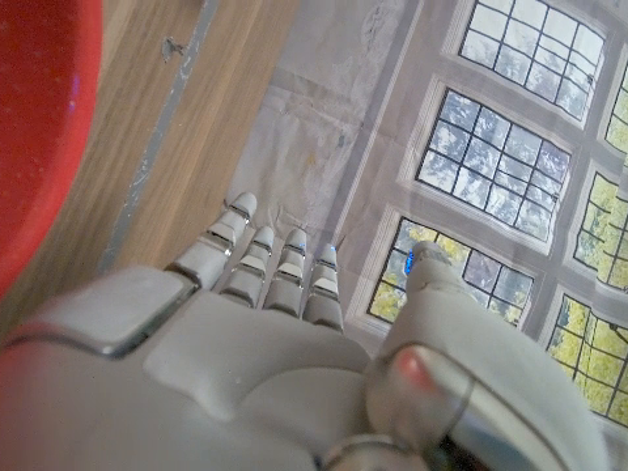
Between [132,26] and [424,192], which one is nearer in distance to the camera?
[132,26]

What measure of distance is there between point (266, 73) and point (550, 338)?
25.70 inches

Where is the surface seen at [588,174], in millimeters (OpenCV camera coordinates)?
(517, -105, 581)

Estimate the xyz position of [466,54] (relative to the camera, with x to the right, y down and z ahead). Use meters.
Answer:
(0.272, -0.301, 0.548)

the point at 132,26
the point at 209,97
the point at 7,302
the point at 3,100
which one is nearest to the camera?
the point at 3,100

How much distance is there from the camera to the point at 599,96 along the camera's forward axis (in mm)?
596

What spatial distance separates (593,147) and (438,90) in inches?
12.81

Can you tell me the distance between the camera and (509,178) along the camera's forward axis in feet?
1.783

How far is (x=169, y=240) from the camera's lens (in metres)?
0.315

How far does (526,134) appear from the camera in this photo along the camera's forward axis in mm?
554

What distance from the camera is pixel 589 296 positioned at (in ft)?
1.861

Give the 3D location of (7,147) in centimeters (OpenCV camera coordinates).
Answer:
(-8.8, -2.3, 8.0)

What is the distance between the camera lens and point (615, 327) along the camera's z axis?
0.599 meters

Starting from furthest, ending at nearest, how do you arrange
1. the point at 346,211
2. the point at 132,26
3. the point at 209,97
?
the point at 346,211 → the point at 209,97 → the point at 132,26

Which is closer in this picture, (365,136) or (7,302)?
(7,302)

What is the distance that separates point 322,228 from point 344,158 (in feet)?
0.386

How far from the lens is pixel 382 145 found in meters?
0.514

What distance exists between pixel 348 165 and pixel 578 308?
0.491 metres

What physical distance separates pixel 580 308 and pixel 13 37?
0.768 m

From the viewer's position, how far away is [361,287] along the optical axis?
1.599 feet

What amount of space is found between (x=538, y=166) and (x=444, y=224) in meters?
0.211

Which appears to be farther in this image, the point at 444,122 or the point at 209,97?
the point at 444,122

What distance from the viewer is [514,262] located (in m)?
0.534
